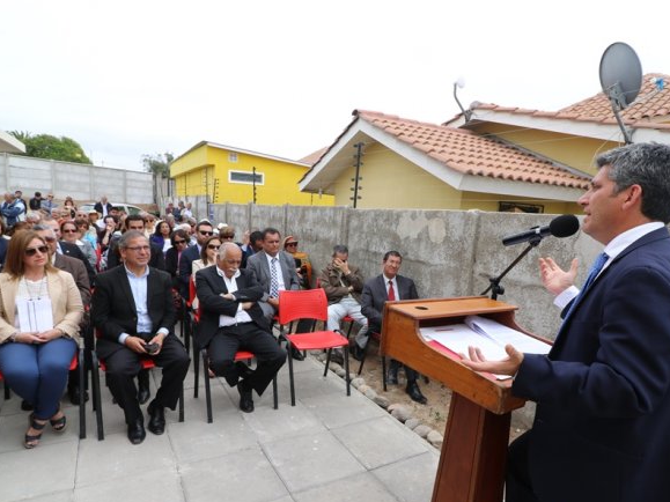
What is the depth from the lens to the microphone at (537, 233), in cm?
177.1
